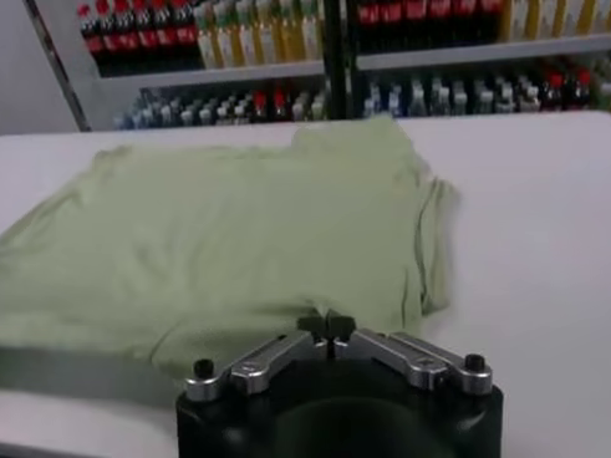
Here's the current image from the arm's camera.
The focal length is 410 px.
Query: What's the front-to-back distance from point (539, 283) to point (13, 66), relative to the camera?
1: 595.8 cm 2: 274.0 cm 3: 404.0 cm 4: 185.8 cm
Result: 4
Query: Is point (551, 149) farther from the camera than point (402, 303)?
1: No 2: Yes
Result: 2
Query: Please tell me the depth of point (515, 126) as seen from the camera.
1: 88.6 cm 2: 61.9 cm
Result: 2
